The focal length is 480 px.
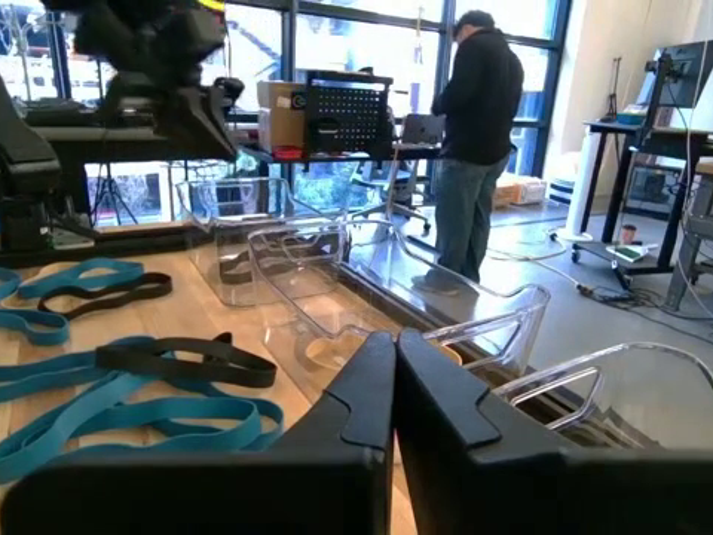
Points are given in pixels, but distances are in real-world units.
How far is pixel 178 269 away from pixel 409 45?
420.6 centimetres

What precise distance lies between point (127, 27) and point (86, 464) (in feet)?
1.804

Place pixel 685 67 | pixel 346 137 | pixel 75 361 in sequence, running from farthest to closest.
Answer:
pixel 685 67 → pixel 346 137 → pixel 75 361

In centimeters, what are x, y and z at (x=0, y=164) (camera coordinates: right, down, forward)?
(-43.5, -12.6, 57.9)

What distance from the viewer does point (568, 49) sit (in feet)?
16.847

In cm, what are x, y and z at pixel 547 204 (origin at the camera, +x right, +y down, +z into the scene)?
(215.1, -71.2, 545.0)

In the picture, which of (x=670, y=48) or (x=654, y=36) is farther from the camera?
(x=654, y=36)

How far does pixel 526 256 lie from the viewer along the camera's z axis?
3.677m

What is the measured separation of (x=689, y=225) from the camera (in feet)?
9.245

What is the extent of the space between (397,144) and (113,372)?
2.566 meters

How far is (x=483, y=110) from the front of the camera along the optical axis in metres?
2.151

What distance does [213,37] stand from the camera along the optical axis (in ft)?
1.543

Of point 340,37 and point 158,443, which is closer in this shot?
point 158,443

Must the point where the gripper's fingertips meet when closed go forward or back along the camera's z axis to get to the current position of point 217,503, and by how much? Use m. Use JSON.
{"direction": "back", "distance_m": 0.075}

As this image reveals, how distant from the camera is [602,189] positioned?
4.178 metres

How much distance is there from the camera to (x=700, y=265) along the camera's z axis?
2.882m

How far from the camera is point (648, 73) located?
3019 millimetres

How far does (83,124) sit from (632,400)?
2110 mm

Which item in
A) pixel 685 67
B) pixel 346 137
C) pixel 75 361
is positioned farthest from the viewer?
pixel 685 67

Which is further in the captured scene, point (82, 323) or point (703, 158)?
point (703, 158)

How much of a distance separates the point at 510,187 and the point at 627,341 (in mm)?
2971

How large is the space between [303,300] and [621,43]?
6.056m

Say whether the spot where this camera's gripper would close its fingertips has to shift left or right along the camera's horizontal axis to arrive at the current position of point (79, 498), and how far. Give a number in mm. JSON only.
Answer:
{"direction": "left", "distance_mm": 30}

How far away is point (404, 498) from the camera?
0.303m

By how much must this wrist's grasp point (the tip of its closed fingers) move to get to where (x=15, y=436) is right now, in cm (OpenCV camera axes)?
(-22.8, 8.9, 19.4)

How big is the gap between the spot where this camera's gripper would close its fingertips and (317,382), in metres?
0.324

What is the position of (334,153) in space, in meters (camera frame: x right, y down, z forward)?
(-0.114, -0.596, 2.532)
